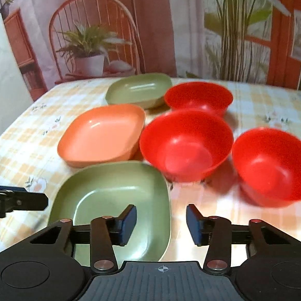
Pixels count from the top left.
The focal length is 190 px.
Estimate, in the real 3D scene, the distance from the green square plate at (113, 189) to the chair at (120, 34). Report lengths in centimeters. 54.0 centimeters.
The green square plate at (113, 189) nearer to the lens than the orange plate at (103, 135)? Yes.
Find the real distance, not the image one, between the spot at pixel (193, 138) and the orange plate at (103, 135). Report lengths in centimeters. 16.6 centimeters.
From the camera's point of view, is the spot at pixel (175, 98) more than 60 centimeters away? No.
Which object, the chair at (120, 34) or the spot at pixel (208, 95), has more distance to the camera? The chair at (120, 34).
